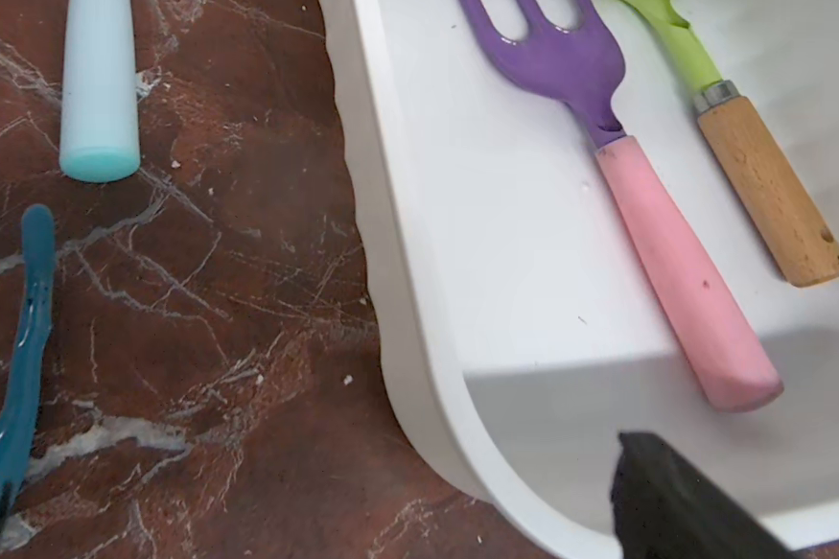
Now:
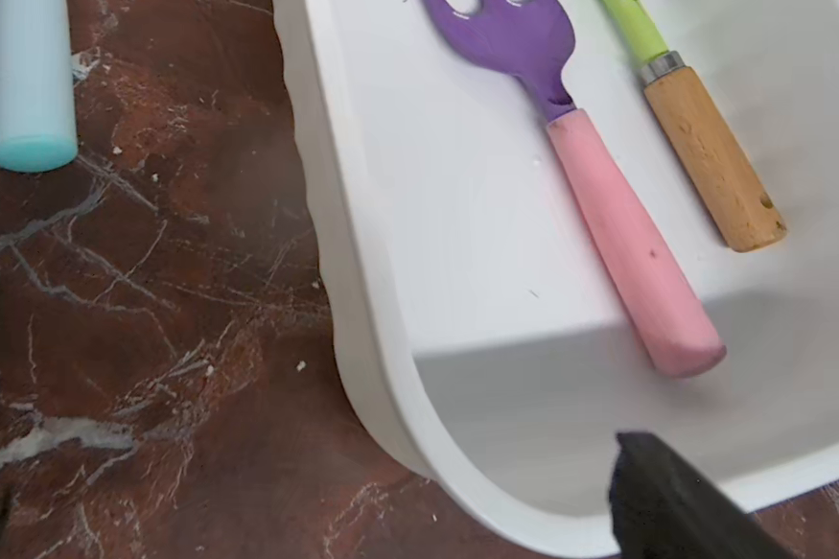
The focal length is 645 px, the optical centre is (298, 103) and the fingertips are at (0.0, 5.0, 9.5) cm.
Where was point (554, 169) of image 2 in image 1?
[603, 196]
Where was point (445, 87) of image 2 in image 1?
[493, 112]
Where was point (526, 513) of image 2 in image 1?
[573, 530]
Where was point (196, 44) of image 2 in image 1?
[250, 65]
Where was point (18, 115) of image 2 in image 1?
[86, 128]
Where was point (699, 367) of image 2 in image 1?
[755, 402]
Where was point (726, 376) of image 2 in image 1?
[783, 412]
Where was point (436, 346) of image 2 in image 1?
[485, 367]
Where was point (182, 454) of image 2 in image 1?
[232, 459]
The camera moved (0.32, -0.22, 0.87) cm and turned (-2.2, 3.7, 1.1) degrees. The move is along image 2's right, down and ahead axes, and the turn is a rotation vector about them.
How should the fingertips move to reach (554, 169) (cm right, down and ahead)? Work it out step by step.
In image 1: (603, 196)
Lens distortion: small
With the camera's turn undone = (603, 196) rotated by (2.2, -3.7, -1.1) degrees = (554, 163)
Parallax in y = 163 - 169 = -6 px, too small to triangulate
Estimated depth ≈ 27.7 cm
Right of the camera = (x - centre x) · depth / focal length = (554 - 298) · 27.7 / 645 = 11.0 cm
Down from the camera = (y - centre y) · depth / focal length = (169 - 103) · 27.7 / 645 = 2.8 cm
From the fingertips = (right, down, depth) - fingertips = (11.0, 2.8, 27.7) - (0.0, 5.0, 9.5) = (11.0, -2.2, 18.2) cm
Between the fingers? no
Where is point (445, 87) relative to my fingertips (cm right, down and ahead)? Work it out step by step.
In image 1: (493, 112)
Lens distortion: small
With the camera's turn undone = (493, 112) rotated by (2.2, -3.7, -1.1) degrees = (448, 84)
Parallax in x = 448 - 445 = 3 px, too small to triangulate
Estimated depth ≈ 27.5 cm
Right of the camera = (x - centre x) · depth / focal length = (445 - 298) · 27.5 / 645 = 6.3 cm
Down from the camera = (y - centre y) · depth / focal length = (87 - 103) · 27.5 / 645 = -0.7 cm
From the fingertips = (right, down, depth) - fingertips = (6.3, -0.7, 27.5) - (0.0, 5.0, 9.5) = (6.3, -5.7, 18.0) cm
Between the fingers? no
